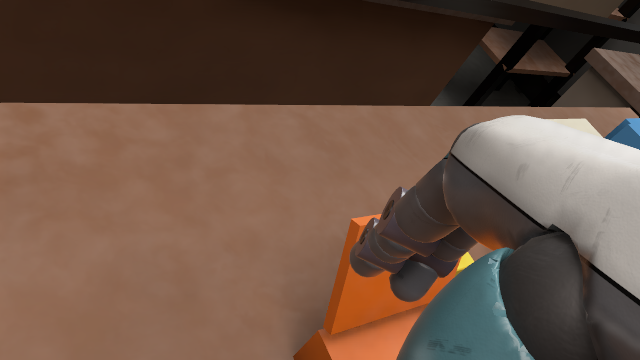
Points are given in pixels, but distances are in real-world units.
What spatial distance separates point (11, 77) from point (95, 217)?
48.48 inches

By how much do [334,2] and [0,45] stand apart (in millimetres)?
987

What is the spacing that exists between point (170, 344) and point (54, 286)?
0.10 meters

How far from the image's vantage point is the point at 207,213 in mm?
497

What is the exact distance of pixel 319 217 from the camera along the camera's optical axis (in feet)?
1.83

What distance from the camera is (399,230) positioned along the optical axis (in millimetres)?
202

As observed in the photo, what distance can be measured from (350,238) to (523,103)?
3.08 meters

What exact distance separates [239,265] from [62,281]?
145 mm

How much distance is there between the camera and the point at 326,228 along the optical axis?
0.55 m

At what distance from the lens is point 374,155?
0.67 metres

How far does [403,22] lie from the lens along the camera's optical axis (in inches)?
78.05

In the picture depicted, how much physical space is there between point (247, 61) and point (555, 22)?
3.415 feet

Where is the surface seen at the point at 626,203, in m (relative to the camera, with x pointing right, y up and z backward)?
(0.049, -0.004, -0.084)

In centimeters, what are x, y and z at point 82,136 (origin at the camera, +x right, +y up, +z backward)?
(-22.3, 4.1, -49.1)

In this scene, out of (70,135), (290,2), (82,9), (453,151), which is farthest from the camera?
(290,2)

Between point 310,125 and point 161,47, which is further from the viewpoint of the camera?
point 161,47

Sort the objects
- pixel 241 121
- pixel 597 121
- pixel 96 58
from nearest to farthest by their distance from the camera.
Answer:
pixel 241 121
pixel 597 121
pixel 96 58

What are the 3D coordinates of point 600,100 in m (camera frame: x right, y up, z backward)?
(1.095, 0.310, -2.045)

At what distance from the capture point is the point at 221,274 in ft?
1.51

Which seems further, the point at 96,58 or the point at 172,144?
the point at 96,58

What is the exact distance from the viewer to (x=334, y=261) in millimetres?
528

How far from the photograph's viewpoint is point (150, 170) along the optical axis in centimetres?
50.0

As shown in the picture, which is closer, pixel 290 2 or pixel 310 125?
pixel 310 125
